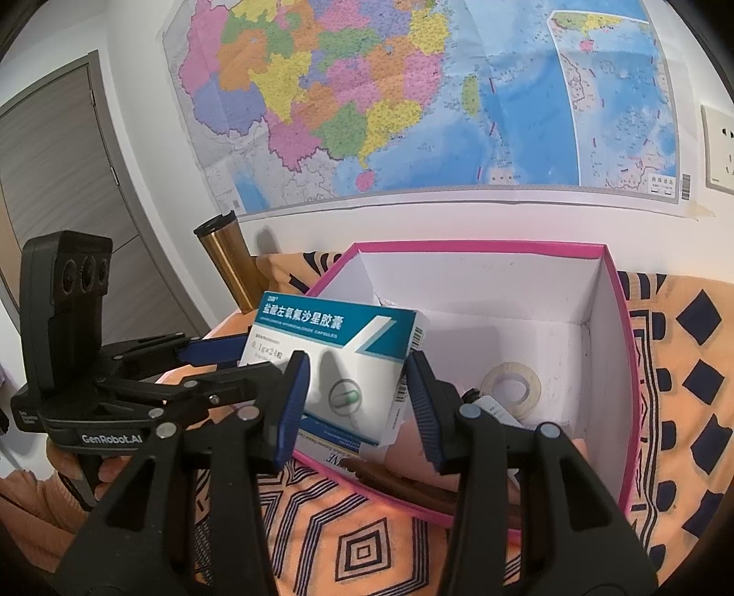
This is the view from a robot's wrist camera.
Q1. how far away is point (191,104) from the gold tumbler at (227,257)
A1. 0.417 m.

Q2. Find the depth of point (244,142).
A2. 0.465 m.

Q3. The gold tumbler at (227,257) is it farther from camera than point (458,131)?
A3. Yes.

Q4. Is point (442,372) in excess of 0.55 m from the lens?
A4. No.

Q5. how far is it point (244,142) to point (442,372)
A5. 0.516 m.

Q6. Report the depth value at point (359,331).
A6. 0.139 m.

